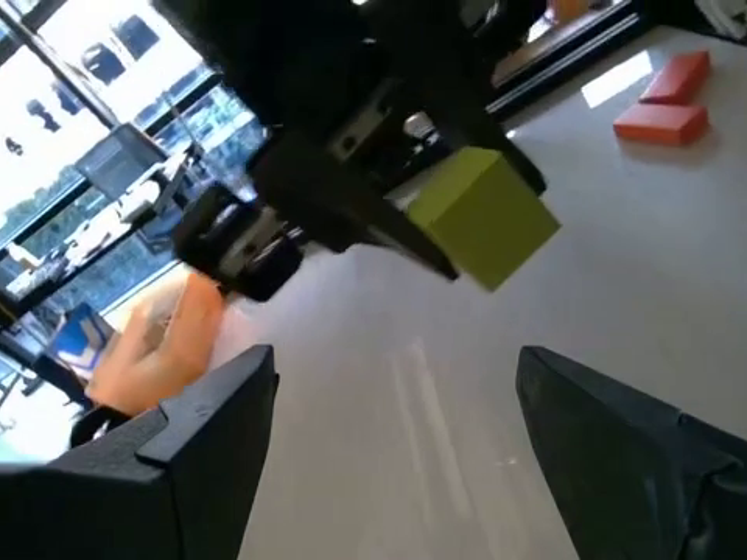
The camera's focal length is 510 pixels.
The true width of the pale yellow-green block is 3.9 cm.
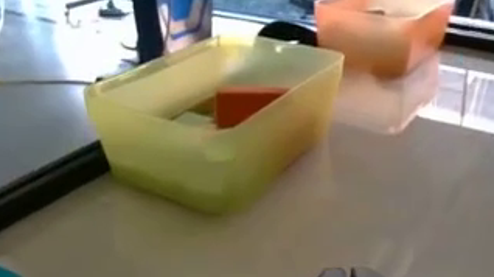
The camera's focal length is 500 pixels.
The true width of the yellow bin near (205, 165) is 19.5 cm.
